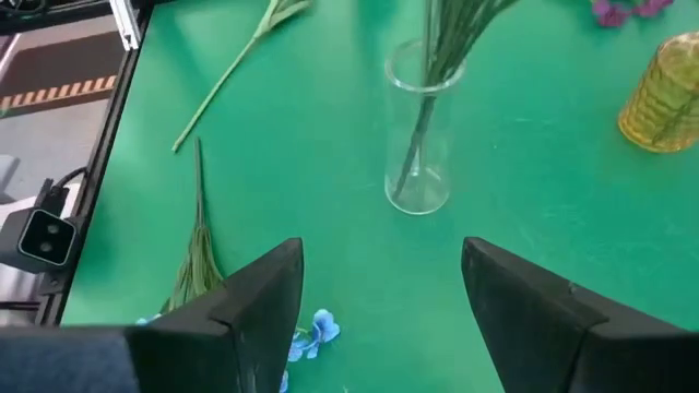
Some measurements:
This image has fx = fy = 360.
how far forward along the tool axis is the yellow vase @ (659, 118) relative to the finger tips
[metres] About 0.203m.
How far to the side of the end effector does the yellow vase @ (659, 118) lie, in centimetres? Right: 25.1cm.
